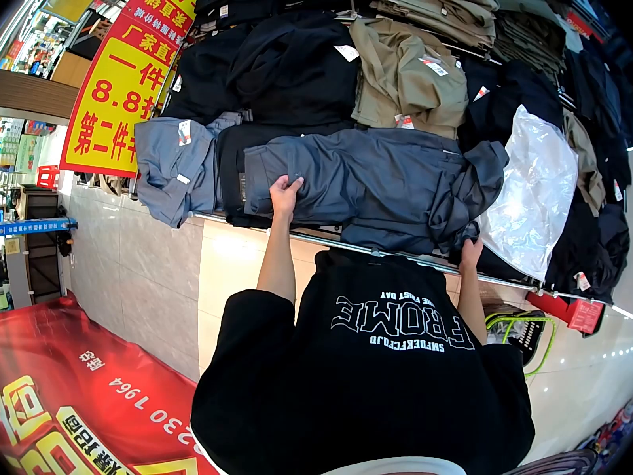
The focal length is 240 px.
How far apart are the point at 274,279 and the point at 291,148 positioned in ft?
1.105

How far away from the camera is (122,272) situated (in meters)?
1.799

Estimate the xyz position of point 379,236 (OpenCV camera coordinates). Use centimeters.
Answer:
(17.9, -0.2, 68.2)

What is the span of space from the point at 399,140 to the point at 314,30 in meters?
0.388

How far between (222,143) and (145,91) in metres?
0.464

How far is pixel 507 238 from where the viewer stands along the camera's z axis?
0.530m

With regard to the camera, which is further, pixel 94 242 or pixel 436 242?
pixel 94 242

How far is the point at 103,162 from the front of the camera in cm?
58.3

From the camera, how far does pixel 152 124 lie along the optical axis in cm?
66.8

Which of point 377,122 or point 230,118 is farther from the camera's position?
point 230,118

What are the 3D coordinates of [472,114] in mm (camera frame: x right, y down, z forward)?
(432, -338, 503)

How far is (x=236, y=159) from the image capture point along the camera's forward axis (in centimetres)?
66.3

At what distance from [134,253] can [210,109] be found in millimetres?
1759

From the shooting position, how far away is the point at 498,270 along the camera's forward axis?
0.575 m

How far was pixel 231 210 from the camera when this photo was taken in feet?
2.288

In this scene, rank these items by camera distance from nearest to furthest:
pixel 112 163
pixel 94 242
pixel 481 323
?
pixel 481 323 → pixel 112 163 → pixel 94 242

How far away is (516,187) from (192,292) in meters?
1.980

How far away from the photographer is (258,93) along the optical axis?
0.589 m

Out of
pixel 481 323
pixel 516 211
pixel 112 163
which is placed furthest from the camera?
pixel 112 163

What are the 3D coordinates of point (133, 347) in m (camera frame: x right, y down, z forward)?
(-1.875, 1.140, 1.782)

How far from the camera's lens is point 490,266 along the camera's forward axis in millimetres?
587

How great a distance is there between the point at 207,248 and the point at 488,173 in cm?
167.7

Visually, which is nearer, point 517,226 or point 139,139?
point 517,226
